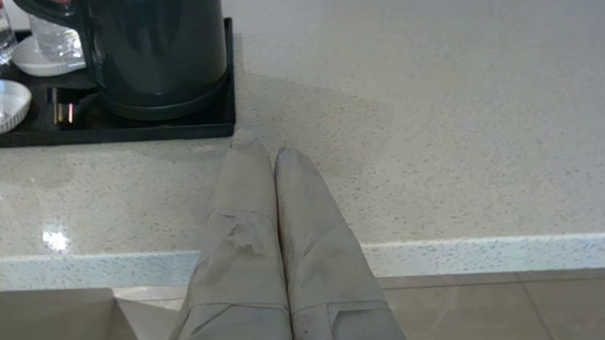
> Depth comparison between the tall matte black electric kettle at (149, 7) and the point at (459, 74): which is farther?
point at (459, 74)
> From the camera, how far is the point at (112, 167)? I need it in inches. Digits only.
16.5
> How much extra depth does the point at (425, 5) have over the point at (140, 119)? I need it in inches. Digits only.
9.4
